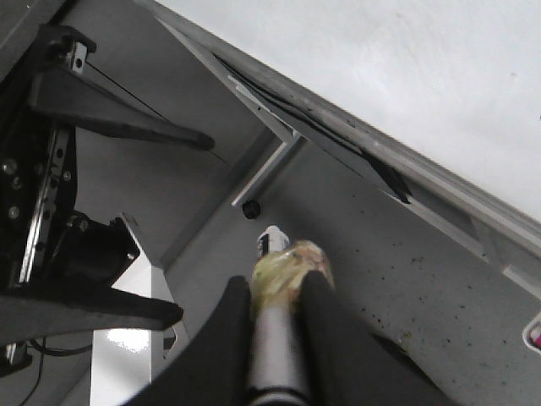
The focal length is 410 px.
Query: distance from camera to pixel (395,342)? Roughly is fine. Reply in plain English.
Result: The distance from the camera to pixel (395,342) is 1.03 m.
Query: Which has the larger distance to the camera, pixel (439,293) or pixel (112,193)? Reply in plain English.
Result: Of pixel (439,293) and pixel (112,193), the camera is farther from pixel (112,193).
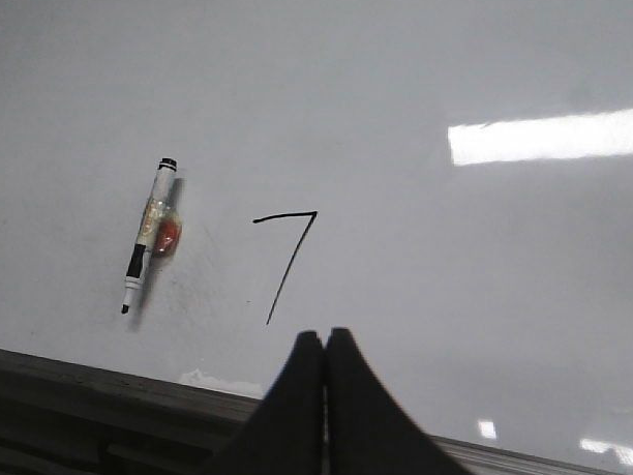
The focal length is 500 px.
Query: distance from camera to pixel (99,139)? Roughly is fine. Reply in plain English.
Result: The distance from the camera to pixel (99,139) is 0.53 m.
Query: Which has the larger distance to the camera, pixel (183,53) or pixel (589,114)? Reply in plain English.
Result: Of pixel (183,53) and pixel (589,114), the camera is farther from pixel (183,53).
